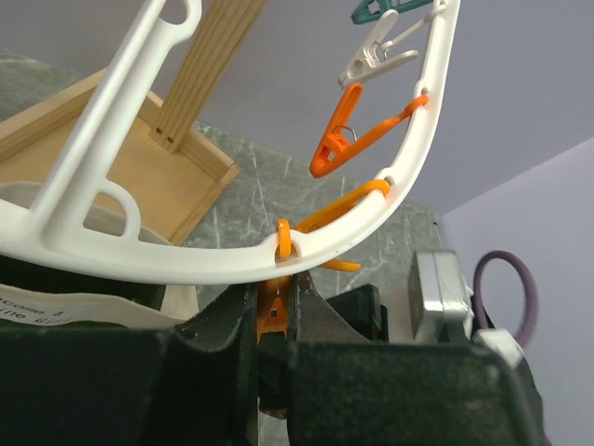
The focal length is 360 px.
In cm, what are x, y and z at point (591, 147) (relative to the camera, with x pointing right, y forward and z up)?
(64.3, 78.0, 16.9)

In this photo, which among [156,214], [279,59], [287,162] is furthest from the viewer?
[287,162]

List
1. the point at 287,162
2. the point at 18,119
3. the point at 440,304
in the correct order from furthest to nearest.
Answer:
1. the point at 287,162
2. the point at 18,119
3. the point at 440,304

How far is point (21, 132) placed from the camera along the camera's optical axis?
1.364ft

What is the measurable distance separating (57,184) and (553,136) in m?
0.936

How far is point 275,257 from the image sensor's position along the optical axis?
0.382 feet

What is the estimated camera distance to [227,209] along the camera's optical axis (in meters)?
0.599

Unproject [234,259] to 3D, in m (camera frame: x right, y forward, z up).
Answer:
(-0.018, 0.109, -0.010)

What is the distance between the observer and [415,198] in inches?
37.46

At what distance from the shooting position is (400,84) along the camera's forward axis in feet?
2.025

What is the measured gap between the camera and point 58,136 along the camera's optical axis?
1.562ft

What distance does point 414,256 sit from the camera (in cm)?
20.4

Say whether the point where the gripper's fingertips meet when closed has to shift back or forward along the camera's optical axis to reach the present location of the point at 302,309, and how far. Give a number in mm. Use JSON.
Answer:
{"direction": "back", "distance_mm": 57}

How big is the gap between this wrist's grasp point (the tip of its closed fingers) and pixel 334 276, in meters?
0.540

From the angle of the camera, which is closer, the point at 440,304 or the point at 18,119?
the point at 440,304

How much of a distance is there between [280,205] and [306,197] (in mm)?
75

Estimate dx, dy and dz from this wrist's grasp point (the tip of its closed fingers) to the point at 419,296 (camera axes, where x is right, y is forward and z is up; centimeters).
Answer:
(7.1, 4.2, -2.0)

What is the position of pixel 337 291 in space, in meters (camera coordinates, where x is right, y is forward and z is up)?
(0.076, 0.664, -0.120)

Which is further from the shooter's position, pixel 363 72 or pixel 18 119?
pixel 18 119

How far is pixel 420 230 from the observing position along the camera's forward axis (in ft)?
3.067

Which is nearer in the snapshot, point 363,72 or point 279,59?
point 363,72

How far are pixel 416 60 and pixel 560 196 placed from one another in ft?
1.661

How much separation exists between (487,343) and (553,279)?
0.767 m

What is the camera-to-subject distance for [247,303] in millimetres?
97

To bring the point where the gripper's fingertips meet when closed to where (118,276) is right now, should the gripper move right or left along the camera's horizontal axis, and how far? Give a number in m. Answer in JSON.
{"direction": "left", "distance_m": 0.041}

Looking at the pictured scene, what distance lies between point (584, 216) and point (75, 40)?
0.985 m
